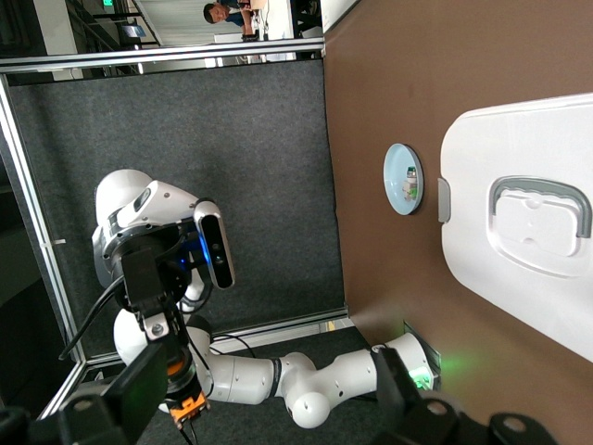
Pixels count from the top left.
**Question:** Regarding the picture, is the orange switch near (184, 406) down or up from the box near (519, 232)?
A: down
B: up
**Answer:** A

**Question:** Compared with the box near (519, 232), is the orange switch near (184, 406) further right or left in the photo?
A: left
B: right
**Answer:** A

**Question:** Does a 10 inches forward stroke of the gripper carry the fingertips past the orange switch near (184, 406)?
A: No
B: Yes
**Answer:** B

